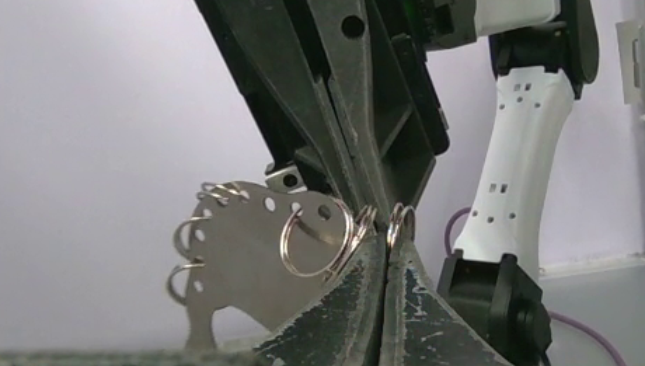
If I'm looking through this camera, how far away is the surface at <404, 180> in centimetres? Roughly 22.1cm.
What is the depth value of the surface at <107, 334> in centimetres? Roughly 87.9cm.
How much distance separates the camera from the surface at <478, 84> in centimetres? Roughly 71.9cm.
Tell me the distance from the camera to the surface at <638, 244>. (in centimetres) Roughly 74.8cm.
